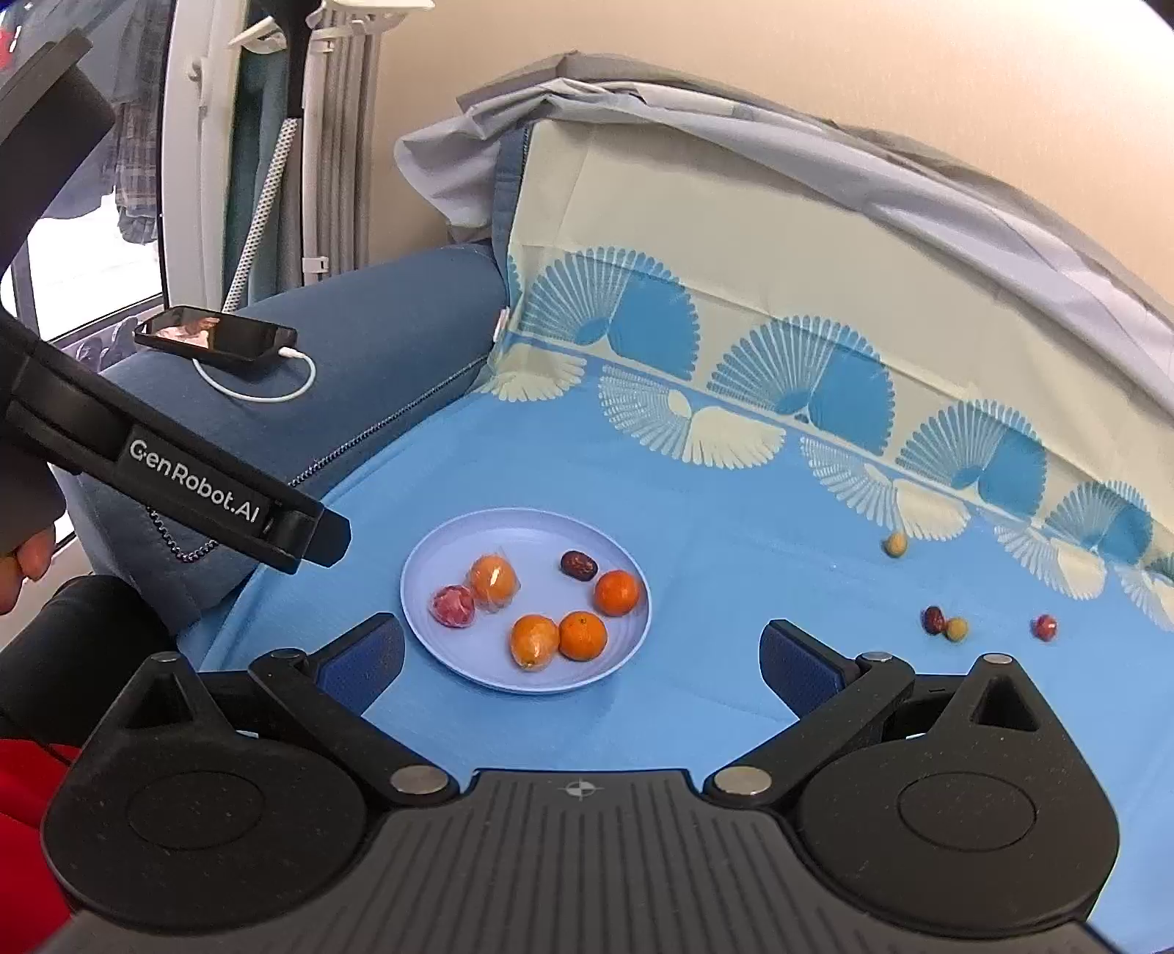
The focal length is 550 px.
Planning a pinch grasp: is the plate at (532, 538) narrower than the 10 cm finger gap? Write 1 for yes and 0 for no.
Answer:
0
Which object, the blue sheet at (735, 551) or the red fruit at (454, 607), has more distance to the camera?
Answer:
The more distant is the blue sheet.
